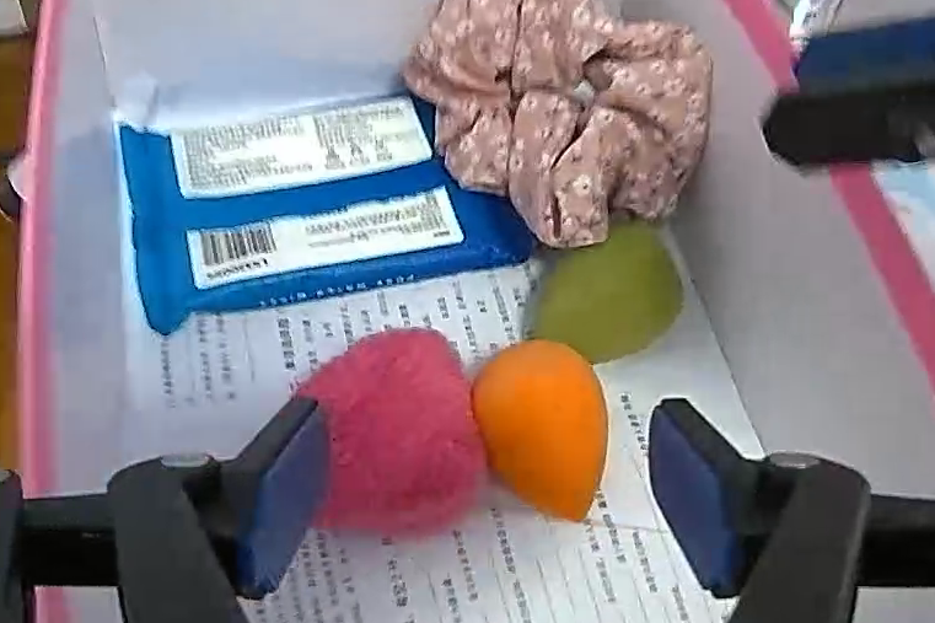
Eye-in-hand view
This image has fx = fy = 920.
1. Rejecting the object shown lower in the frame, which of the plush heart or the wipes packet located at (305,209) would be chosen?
the wipes packet
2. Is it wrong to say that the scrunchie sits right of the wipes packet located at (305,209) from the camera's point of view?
no
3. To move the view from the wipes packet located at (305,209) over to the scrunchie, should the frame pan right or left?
right
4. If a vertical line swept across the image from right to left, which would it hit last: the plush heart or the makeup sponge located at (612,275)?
the plush heart
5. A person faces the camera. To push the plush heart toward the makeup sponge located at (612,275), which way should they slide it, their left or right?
left
